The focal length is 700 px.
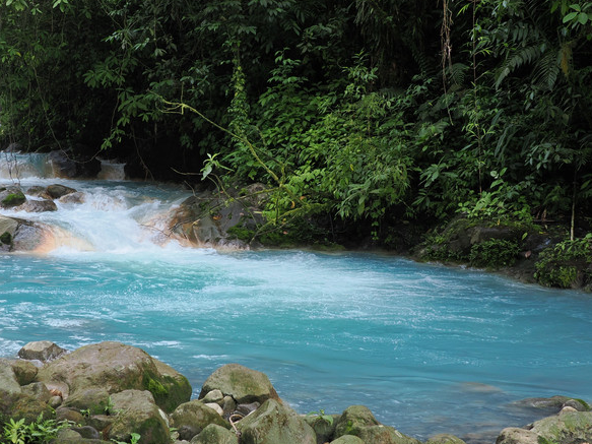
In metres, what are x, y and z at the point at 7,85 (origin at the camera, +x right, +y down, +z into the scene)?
(-5.55, -2.62, 12.83)

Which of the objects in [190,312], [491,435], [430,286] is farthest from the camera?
[430,286]

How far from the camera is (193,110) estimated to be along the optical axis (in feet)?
36.6

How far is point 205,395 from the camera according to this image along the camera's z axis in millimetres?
4147

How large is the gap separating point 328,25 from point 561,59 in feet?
14.8

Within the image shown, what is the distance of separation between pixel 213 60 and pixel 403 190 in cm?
455

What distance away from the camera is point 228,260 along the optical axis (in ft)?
31.9

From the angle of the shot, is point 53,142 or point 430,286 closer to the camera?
point 430,286

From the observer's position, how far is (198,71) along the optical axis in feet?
39.0

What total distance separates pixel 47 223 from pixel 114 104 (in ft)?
17.1

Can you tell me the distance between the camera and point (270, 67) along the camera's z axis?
1237 centimetres

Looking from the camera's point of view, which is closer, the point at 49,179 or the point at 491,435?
the point at 491,435

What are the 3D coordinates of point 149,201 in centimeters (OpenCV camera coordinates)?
(-258, -36, 1210)

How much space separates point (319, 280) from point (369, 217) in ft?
6.89

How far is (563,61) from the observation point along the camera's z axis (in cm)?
783

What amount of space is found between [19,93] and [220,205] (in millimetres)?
5761

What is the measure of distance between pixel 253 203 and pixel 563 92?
454 cm

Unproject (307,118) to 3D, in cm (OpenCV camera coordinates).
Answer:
(16, -166, 1117)

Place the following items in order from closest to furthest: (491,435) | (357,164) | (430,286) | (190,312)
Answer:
1. (491,435)
2. (190,312)
3. (430,286)
4. (357,164)

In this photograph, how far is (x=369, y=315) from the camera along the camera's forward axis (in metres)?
7.02

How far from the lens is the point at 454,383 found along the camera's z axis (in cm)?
514

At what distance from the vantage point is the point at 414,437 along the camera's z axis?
160 inches
